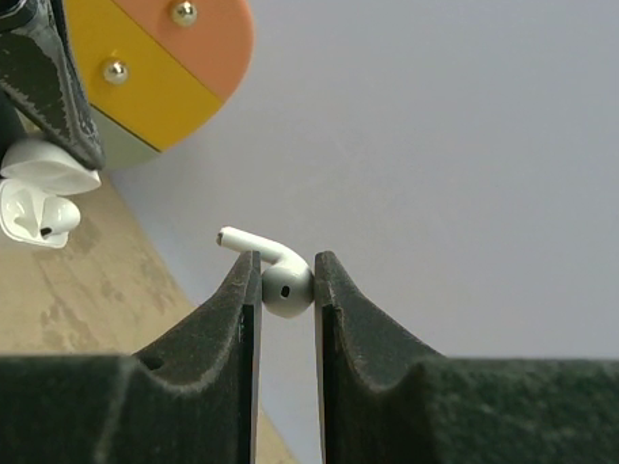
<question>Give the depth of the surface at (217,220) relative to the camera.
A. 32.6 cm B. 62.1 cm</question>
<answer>B.</answer>
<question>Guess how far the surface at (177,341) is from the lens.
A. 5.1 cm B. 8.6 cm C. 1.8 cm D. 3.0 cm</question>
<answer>B.</answer>
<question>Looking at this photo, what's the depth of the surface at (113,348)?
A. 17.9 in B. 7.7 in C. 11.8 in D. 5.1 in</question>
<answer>A.</answer>
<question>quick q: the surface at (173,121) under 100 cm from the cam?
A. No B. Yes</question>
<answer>B.</answer>
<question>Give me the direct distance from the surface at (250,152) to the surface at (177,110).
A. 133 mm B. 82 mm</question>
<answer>A.</answer>
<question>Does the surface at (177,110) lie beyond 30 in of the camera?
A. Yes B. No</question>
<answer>B.</answer>
